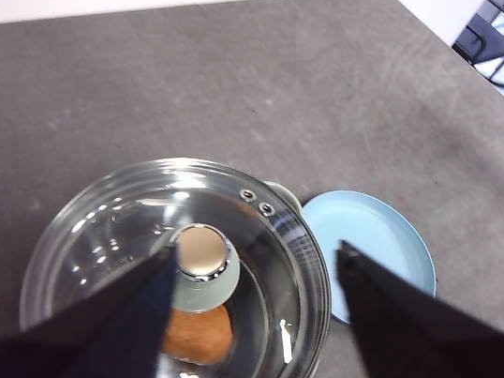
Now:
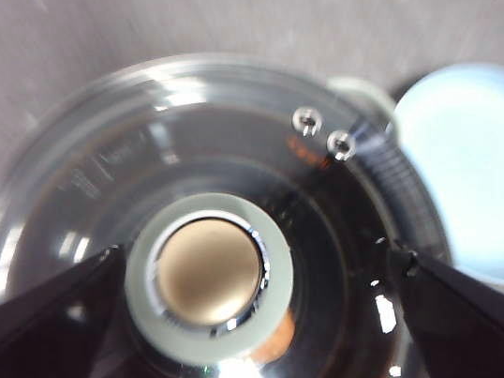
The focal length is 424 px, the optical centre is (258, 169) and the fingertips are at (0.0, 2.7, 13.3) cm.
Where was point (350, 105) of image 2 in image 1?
[273, 191]
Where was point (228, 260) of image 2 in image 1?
[209, 248]
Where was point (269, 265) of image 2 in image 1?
[229, 257]
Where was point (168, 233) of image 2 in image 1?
[179, 231]
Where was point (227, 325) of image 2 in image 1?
[204, 278]
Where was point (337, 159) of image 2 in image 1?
[264, 215]
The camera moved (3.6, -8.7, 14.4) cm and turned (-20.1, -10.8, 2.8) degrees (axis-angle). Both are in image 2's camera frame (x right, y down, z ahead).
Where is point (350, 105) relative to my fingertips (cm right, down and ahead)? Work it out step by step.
In image 1: (273, 191)
Lens distortion: small
Corrected for the turn = (273, 191) rotated by (20.1, 10.8, -2.8) degrees = (355, 34)
Shift in y = 34 − 105 = -71 px
Pixels from centre = 34 − 169 = -135 px
Depth = (focal length × move down − pixels from centre × move ahead) ÷ shift = (424 × (-8.7) − (-135) × 14.4) ÷ (-71) = (-3688.8 − (-1944)) ÷ (-71) = -1744.8 ÷ (-71) = 24.6 cm
Right of the camera = (x − centre x) × depth ÷ focal length = (350 − 258) × 24.6 ÷ 424 = 5.3 cm
Down from the camera = (y − centre y) × depth ÷ focal length = (105 − 169) × 24.6 ÷ 424 = -3.7 cm
From the fingertips = (right, down, depth) − fingertips = (5.3, -3.7, 24.6) − (0.0, 2.7, 13.3) = (5.3, -6.4, 11.3) cm
Would closing now pinch that exact spot? no
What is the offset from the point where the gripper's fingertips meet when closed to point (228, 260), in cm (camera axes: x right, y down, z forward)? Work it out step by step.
In image 1: (209, 248)
Lens distortion: small
Corrected for the turn = (209, 248) rotated by (20.1, 10.8, -2.8) degrees = (290, 98)
Shift in y = 98 − 260 = -162 px
Pixels from centre = 98 − 169 = -71 px
Depth = (focal length × move down − pixels from centre × move ahead) ÷ shift = (424 × (-8.7) − (-71) × 14.4) ÷ (-162) = (-3688.8 − (-1022.4)) ÷ (-162) = -2666.4 ÷ (-162) = 16.5 cm
Right of the camera = (x − centre x) × depth ÷ focal length = (228 − 258) × 16.5 ÷ 424 = -1.2 cm
Down from the camera = (y − centre y) × depth ÷ focal length = (260 − 169) × 16.5 ÷ 424 = 3.5 cm
From the fingertips = (right, down, depth) − fingertips = (-1.2, 3.5, 16.5) − (0.0, 2.7, 13.3) = (-1.2, 0.8, 3.2) cm
Would closing now pinch that exact spot? no
